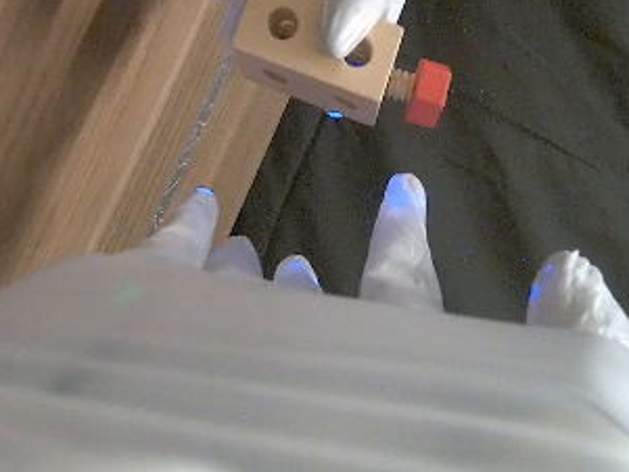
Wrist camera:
How far is the surface at (59,61) from the surface at (147,170)? Measure in centimeters. Number only.
13.1
What distance is the surface at (579,138) from the camera at? Measure in centimeters. Number only.
66.5
Guess how far the surface at (59,61) is from the lens. Measure in centimeters. Number only.
22.9
What's the depth to the surface at (533,63)? Measure in centimeters. Number only.
67.1
Tell me the distance from the camera to the surface at (604,203). Measure in centimeters. Number only.
66.1
distance camera the surface at (368,101)
Measure in centimeters. Number only.
17.6
